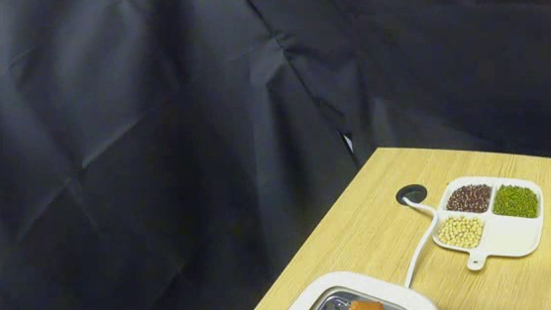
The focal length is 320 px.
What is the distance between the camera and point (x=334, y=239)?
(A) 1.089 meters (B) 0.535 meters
(B)
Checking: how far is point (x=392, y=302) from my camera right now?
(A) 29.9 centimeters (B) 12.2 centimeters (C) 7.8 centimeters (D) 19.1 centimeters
(D)
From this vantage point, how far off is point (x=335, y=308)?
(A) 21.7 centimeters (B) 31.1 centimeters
(A)
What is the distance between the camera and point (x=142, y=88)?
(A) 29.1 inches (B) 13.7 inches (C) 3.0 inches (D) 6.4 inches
(A)
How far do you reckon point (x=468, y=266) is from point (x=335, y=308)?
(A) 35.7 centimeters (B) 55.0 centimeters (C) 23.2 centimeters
(C)
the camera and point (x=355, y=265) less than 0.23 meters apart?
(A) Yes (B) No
(B)
